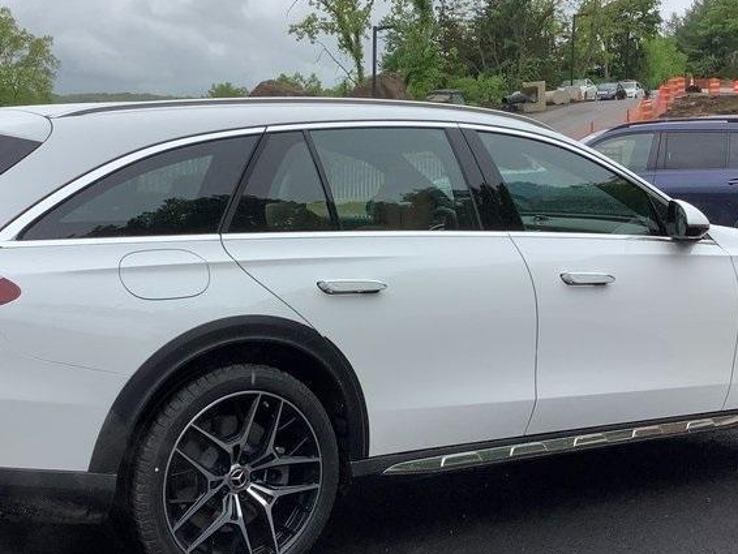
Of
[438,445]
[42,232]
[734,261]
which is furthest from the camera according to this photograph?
[734,261]

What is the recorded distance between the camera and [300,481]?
402cm

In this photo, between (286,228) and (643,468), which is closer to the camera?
(286,228)

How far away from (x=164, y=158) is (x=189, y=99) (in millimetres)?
450

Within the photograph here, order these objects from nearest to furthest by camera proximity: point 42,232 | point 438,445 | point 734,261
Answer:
point 42,232 < point 438,445 < point 734,261

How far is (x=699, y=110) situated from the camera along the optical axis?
41.5 metres

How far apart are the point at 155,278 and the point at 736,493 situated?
3.01 metres

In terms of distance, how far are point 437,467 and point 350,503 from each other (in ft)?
2.82

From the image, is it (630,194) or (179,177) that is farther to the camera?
(630,194)

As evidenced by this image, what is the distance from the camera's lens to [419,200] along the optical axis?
14.4ft

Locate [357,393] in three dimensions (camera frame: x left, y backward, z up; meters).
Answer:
(0.04, -4.06, -0.42)

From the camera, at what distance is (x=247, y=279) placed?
151 inches

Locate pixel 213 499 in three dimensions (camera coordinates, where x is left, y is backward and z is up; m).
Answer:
(0.54, -3.84, -0.77)

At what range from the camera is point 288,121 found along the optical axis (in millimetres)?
4233

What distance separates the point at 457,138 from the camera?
181 inches

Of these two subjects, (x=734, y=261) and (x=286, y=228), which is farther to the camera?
(x=734, y=261)

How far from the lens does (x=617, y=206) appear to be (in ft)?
16.3

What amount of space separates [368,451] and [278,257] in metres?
0.81

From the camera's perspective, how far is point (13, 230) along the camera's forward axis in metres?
3.54

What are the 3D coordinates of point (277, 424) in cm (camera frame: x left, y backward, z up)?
(32, -392, -52)

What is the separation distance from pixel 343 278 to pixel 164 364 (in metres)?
0.76

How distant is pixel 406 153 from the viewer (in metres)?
4.46

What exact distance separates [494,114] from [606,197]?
64 centimetres
